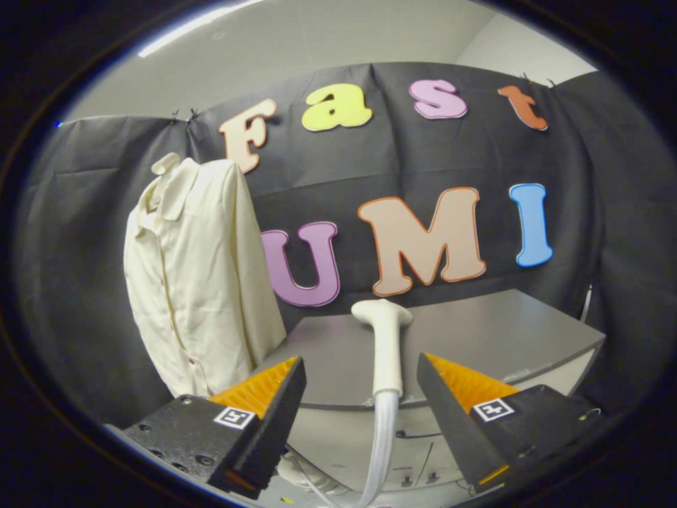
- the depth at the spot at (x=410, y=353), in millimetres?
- roughly 328 mm
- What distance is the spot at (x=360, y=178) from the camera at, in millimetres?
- roughly 609 mm
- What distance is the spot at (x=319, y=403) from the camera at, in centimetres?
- roughly 23.1 cm
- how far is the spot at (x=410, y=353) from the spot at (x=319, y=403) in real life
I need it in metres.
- roughly 0.178 m
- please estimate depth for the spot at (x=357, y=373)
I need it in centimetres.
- roughly 29.4 cm
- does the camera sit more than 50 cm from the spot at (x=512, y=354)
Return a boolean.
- false
